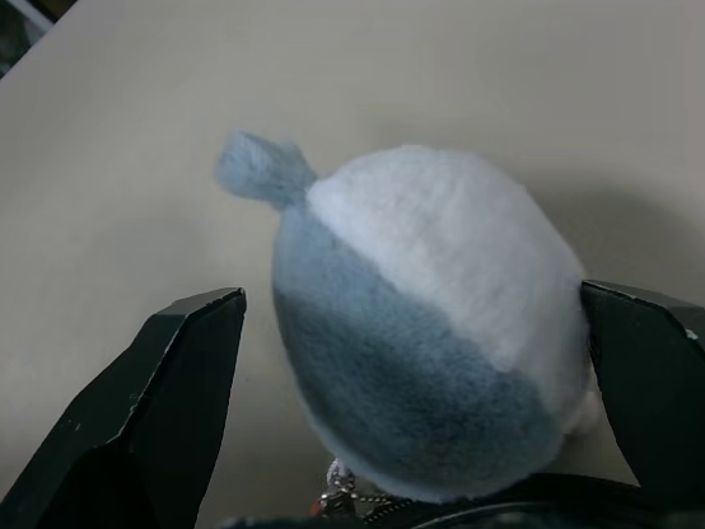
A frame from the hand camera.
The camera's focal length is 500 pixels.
- Is distance camera to point 304,209 smaller than 50 mm? True or false?
- false
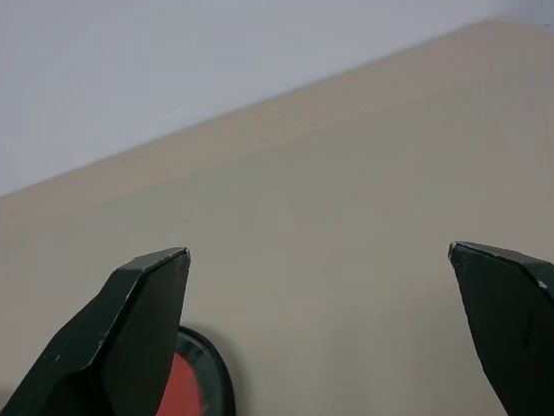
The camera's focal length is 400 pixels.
- Is distance camera to point 518,339 smaller than 33 mm? True or false?
- false
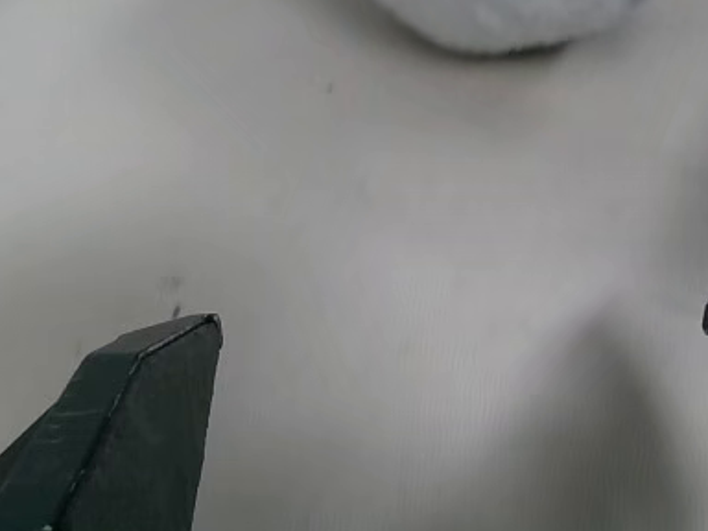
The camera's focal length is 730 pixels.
- Is distance camera to point 327,212 smaller than 320 mm? True or false?
- true
